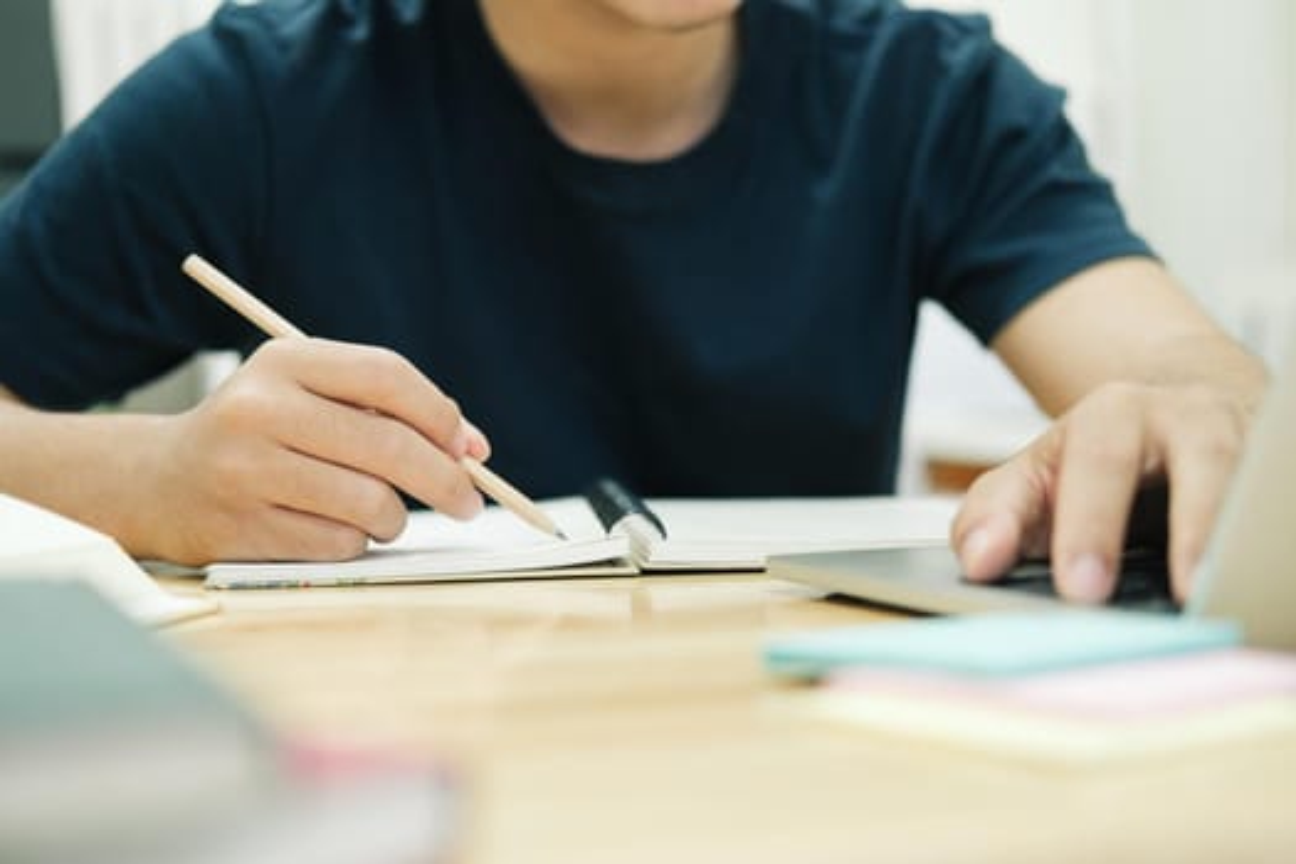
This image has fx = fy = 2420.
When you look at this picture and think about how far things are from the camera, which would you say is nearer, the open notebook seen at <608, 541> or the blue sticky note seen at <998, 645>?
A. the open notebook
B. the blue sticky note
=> B
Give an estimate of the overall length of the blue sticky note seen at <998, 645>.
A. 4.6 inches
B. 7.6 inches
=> A
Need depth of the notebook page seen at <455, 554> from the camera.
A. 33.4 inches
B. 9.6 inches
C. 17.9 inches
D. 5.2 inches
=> A
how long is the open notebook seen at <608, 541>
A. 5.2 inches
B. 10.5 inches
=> B
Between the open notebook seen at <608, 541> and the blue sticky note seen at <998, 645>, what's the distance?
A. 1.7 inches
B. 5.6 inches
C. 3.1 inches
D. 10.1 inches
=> D
